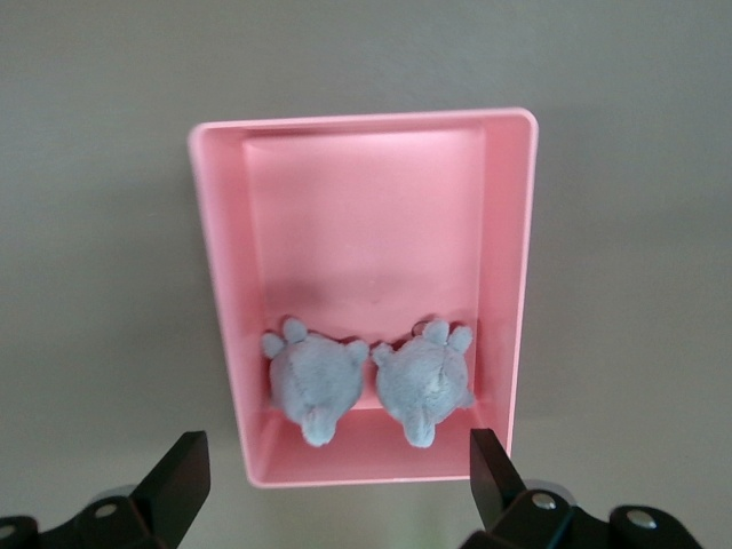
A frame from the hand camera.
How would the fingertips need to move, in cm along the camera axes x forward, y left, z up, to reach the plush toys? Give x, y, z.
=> (25.0, -6.0, -4.1)
